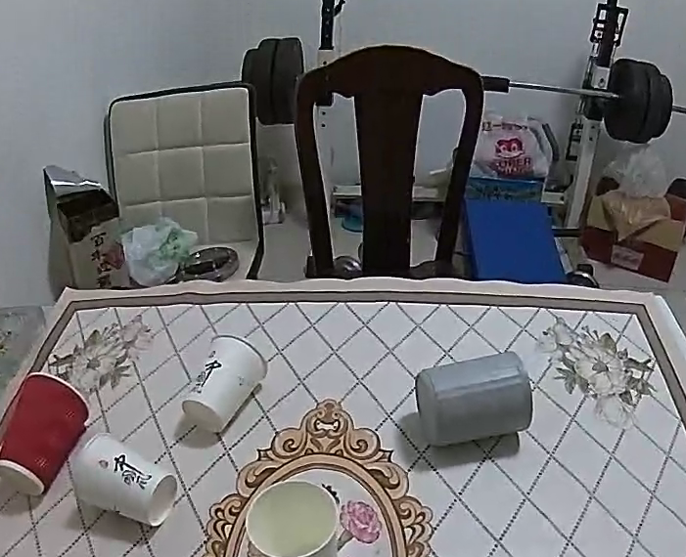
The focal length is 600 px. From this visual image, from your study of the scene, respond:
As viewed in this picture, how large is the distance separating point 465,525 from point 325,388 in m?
0.233

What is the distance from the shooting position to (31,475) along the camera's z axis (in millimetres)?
539

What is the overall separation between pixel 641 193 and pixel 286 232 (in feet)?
4.641

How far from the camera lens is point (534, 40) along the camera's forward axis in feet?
7.192

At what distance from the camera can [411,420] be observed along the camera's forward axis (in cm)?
62.2

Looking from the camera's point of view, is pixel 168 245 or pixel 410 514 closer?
pixel 410 514

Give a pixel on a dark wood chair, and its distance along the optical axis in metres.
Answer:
(388, 152), 1.364 metres

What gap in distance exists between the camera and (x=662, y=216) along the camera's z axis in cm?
203.4

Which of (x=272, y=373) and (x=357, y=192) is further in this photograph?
(x=357, y=192)

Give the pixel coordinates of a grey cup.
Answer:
(473, 402)

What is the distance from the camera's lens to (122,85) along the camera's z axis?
61.93 inches

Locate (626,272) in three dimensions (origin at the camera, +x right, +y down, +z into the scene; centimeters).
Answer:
(109.3, -5.9, 218.2)

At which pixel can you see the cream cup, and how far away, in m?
(295,538), 0.419 m

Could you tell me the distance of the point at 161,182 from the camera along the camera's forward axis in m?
1.545

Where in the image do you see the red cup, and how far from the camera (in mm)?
(42, 433), 572 mm

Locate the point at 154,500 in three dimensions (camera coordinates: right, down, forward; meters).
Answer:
(-0.179, 0.191, 0.507)

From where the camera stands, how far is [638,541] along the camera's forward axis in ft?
1.545

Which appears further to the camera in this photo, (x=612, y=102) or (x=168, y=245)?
(x=612, y=102)

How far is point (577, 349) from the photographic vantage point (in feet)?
2.324

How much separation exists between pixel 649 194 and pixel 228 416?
198.5 cm

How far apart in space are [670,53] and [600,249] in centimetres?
92.7
